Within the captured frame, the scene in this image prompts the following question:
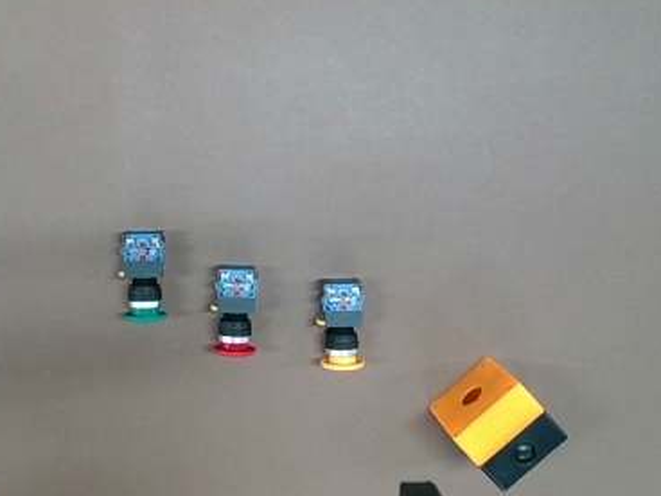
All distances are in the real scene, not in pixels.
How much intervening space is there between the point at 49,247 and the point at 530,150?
429 mm

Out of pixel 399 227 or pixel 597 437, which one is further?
pixel 597 437

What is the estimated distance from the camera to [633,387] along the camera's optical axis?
0.678 m

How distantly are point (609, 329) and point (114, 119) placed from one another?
48.2 cm

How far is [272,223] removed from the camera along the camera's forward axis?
609 millimetres

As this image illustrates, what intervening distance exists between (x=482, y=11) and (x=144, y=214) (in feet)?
1.104

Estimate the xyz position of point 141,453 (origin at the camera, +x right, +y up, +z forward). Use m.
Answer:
(-0.175, -0.190, 0.624)

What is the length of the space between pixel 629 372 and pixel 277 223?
35.3 centimetres

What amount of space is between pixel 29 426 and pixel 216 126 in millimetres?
321

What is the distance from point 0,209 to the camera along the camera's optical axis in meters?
0.574

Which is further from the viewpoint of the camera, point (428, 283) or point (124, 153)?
point (428, 283)

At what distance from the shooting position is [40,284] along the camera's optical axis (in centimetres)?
58.9

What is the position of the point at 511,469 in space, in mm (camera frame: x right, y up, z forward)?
(146, -182, 592)

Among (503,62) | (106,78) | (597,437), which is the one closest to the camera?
(106,78)

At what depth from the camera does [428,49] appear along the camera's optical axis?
605 mm

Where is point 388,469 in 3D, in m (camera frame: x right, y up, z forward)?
(0.052, -0.206, 0.659)

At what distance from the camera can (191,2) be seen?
57.1 centimetres

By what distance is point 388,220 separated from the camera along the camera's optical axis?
623mm

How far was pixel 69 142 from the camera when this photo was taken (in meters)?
0.574

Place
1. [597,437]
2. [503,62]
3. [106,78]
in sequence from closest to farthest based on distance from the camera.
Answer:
[106,78] → [503,62] → [597,437]

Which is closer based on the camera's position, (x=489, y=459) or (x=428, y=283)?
(x=489, y=459)

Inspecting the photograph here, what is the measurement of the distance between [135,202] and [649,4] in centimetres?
47.1

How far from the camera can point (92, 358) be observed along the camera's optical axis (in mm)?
605
